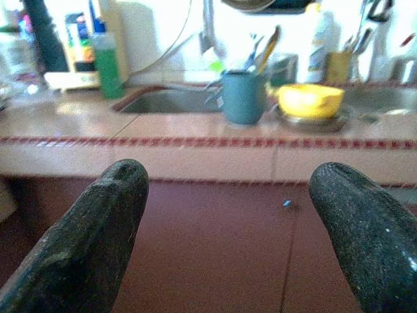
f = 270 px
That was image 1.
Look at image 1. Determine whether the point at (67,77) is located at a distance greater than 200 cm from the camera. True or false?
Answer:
False
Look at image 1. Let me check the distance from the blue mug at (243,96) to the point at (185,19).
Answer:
55.4 cm
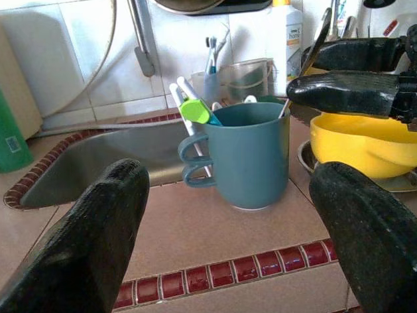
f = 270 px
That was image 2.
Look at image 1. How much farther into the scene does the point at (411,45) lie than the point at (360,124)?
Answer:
32.1 cm
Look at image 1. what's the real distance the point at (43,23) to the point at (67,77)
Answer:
15.6 cm
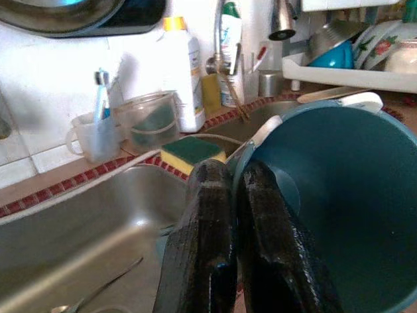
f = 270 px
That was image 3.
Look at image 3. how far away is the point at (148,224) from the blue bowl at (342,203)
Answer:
46.3 cm
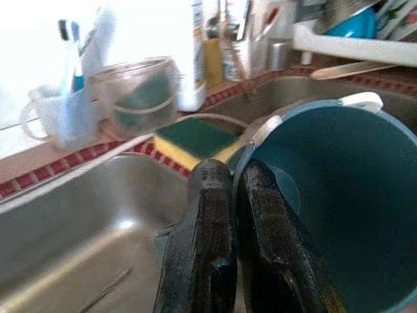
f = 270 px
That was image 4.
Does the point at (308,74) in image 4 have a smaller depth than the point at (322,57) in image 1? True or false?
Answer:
True
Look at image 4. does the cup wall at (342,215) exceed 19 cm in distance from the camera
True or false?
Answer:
False
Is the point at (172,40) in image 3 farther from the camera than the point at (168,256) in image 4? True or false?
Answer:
True
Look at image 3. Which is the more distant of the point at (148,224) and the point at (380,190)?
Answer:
The point at (148,224)
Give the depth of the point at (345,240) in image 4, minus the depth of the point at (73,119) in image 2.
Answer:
-58.3 cm
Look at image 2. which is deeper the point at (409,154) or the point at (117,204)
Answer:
The point at (409,154)
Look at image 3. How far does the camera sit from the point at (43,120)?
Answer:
45.6 cm
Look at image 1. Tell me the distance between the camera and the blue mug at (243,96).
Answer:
46.9 cm
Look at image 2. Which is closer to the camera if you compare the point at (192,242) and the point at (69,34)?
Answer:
The point at (192,242)
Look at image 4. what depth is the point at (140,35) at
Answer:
42.5 cm
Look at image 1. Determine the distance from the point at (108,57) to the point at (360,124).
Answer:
62.5 cm
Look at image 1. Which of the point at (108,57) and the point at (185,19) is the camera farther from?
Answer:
The point at (185,19)
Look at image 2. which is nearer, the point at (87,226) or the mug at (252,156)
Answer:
The point at (87,226)
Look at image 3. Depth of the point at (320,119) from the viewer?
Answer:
8.6 cm
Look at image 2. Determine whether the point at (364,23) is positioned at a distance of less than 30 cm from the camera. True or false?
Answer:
False
